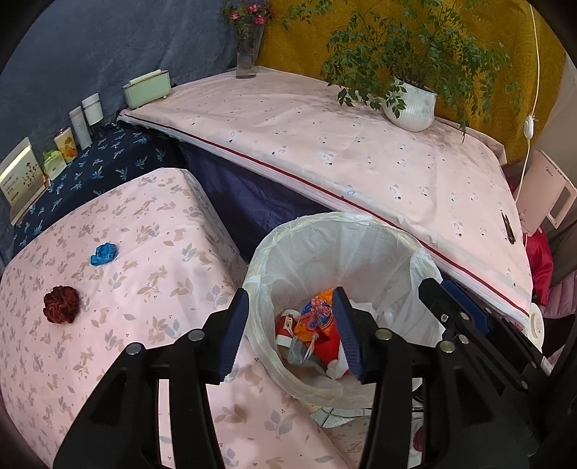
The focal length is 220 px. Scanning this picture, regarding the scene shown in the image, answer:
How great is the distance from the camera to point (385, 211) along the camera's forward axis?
11.68 inches

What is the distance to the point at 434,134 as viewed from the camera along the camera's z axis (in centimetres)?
54.4

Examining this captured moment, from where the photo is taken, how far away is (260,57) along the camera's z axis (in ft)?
2.878

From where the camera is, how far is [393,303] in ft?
1.053

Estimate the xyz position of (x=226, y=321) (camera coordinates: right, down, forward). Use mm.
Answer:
(-28, 39, 90)

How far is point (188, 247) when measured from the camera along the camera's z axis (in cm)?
27.8

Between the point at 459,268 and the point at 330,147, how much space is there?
1.039ft

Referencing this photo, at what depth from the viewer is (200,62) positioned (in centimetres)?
79.3

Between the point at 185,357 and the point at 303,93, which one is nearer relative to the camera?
the point at 185,357

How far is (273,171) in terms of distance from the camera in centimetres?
36.4

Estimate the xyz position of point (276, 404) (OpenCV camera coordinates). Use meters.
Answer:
(-0.012, 0.166, 0.169)

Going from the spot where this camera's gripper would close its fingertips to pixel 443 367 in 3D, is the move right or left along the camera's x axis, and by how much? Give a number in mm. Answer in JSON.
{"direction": "right", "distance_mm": 55}

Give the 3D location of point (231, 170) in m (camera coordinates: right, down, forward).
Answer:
(-0.186, -0.204, 0.682)

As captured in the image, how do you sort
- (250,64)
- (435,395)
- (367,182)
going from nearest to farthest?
(435,395)
(367,182)
(250,64)

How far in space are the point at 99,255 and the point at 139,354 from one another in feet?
0.952

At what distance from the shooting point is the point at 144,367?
58 mm

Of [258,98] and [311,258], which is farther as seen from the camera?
[258,98]

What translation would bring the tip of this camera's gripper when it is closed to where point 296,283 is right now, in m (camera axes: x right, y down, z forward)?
(0.013, 0.049, 0.242)

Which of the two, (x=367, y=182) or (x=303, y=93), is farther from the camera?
(x=303, y=93)

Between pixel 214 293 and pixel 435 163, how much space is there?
0.515 metres

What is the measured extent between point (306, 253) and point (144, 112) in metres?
0.724

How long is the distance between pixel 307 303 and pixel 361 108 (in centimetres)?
59.8

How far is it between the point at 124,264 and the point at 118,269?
13mm

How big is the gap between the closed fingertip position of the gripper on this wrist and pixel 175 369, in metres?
0.084

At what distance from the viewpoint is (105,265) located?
0.251m

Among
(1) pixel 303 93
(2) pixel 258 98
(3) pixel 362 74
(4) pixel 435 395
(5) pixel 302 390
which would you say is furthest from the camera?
(1) pixel 303 93

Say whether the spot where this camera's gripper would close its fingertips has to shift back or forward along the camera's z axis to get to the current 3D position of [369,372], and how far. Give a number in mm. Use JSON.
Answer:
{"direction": "back", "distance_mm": 67}
